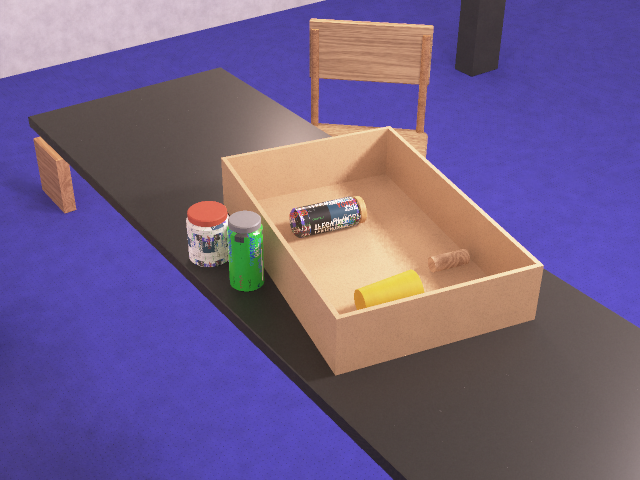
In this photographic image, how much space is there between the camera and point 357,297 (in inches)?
65.49

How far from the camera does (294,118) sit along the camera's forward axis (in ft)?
7.830

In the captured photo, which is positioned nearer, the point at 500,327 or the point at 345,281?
the point at 500,327

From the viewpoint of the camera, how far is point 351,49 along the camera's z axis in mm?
3160

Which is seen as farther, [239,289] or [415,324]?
[239,289]

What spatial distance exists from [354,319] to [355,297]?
171 mm

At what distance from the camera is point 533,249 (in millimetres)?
3493

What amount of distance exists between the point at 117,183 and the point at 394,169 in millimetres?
631

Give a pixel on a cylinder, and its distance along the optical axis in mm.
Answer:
(448, 260), 1795 mm

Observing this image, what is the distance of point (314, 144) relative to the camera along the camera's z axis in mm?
2015

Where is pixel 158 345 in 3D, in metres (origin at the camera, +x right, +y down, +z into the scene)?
(-0.526, 0.344, 3.000)

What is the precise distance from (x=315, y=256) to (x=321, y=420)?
100.4 centimetres

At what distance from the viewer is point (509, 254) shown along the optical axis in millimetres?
1703

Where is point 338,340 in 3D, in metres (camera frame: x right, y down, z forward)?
(0.030, 0.165, 1.514)

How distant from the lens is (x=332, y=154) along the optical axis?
2048 millimetres

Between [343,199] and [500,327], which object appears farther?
[343,199]

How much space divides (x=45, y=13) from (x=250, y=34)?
3.852 ft

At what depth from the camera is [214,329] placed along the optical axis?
3.072 m
